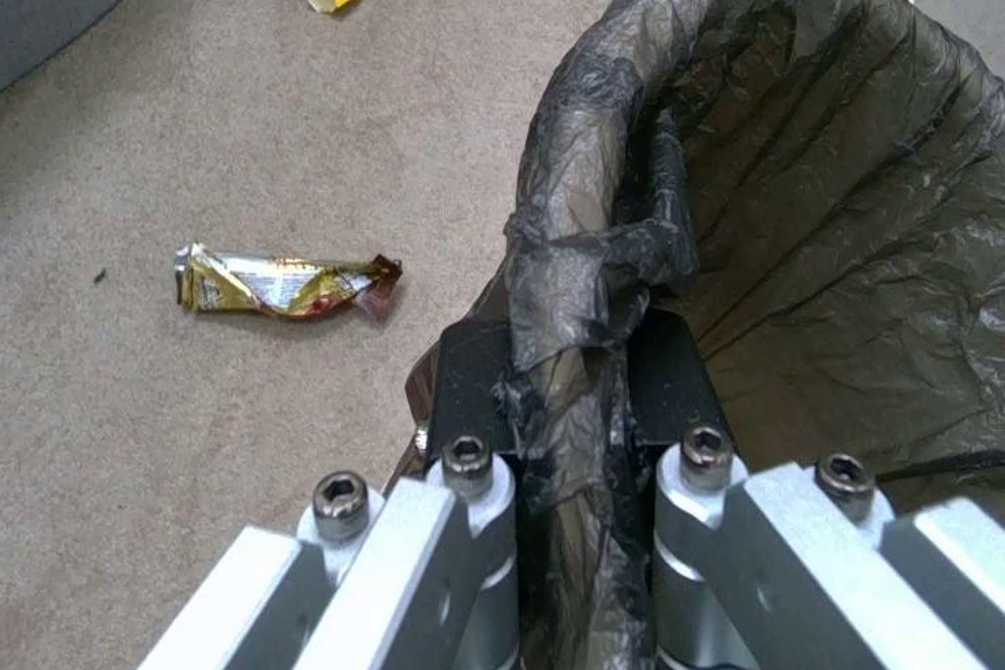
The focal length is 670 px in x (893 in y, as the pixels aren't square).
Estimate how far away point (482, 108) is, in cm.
73.9
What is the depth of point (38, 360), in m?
0.524
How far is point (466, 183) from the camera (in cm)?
67.7
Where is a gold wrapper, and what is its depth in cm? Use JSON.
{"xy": [213, 280], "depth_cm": 54.7}
